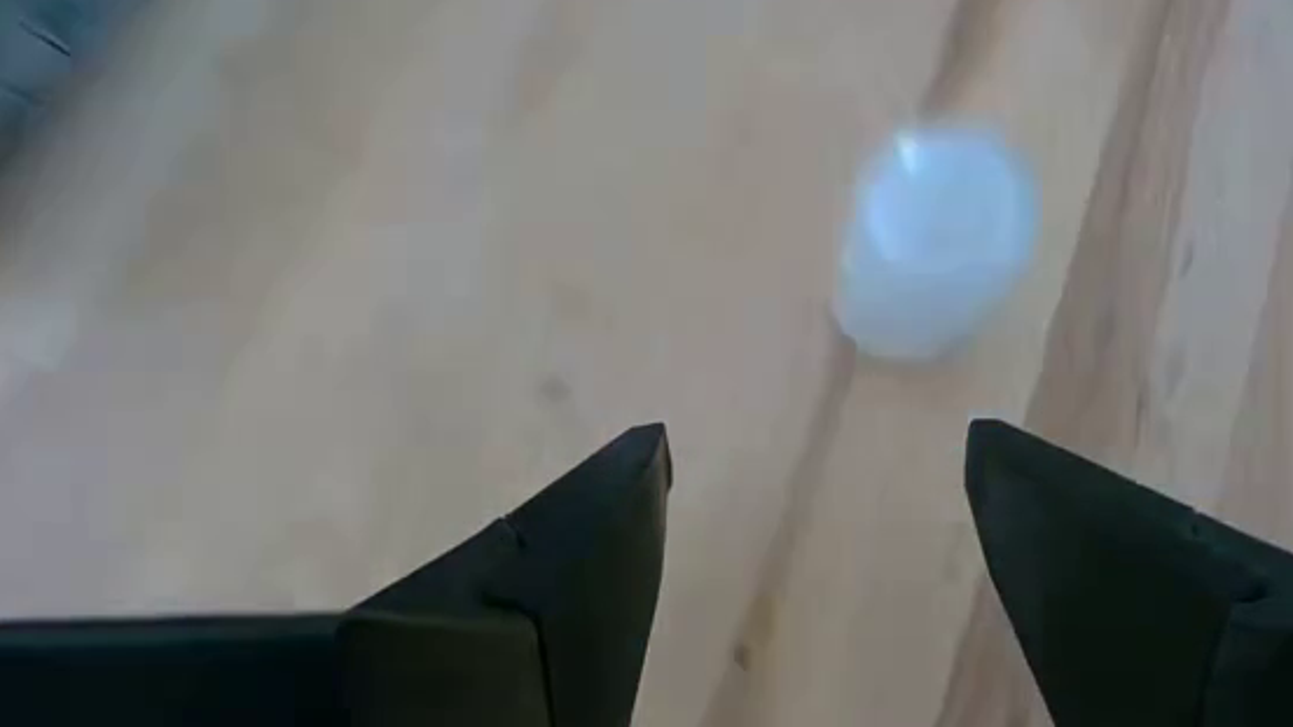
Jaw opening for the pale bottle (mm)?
47 mm
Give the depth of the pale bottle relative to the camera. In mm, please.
195 mm
